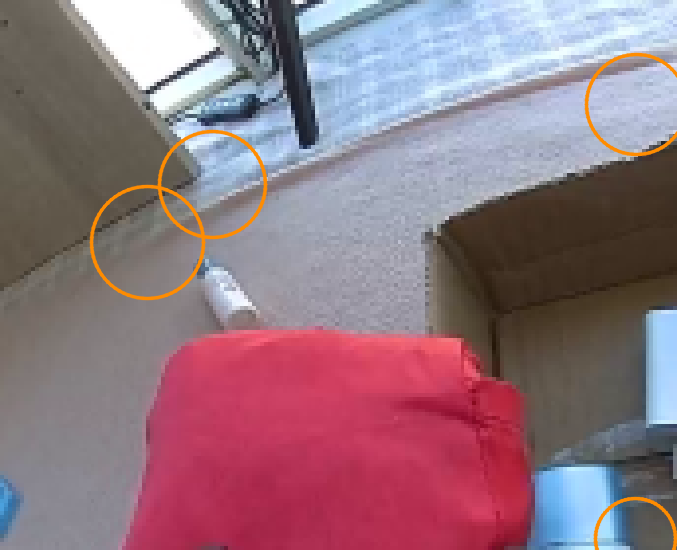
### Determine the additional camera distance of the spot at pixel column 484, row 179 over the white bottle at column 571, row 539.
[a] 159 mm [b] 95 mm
[a]

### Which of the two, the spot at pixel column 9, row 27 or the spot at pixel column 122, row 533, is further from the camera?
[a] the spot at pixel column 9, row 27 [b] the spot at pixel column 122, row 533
[a]

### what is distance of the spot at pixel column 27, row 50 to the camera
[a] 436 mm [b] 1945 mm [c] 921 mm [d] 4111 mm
[a]

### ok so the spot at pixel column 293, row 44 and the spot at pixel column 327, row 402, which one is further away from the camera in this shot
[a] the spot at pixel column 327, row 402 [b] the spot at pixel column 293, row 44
[b]

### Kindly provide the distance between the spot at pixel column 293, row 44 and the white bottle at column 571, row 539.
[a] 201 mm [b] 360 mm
[b]

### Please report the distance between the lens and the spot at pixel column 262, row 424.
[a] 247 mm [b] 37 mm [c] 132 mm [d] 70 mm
[c]

